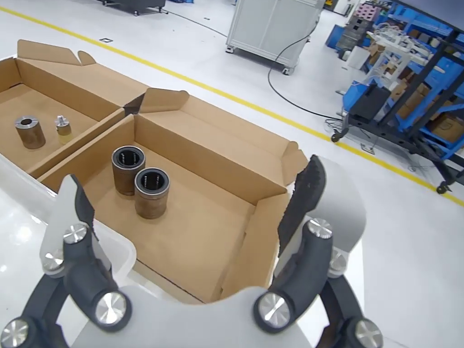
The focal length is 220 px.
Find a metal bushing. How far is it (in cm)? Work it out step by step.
Location: (29, 132)
Opposite edges: (23, 116), (37, 148)
Apparent size = sqrt((37 - 23)^2 + (148 - 116)^2) = 35 px
True size ≈ 6.2 cm
Depth = focal length * true size / apparent size = 220 * 6.2 / 35 = 39.0 cm
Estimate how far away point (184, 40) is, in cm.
284.3
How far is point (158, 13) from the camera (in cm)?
358.6
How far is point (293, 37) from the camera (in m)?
2.515
